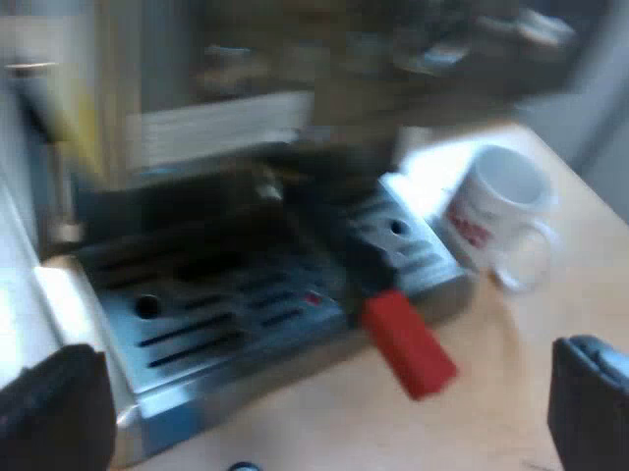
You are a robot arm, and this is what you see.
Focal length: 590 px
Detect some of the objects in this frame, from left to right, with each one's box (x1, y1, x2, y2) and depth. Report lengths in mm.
espresso machine: [3, 0, 608, 466], 220 mm
red block: [362, 289, 457, 400], 252 mm
white mug: [444, 145, 558, 291], 509 mm

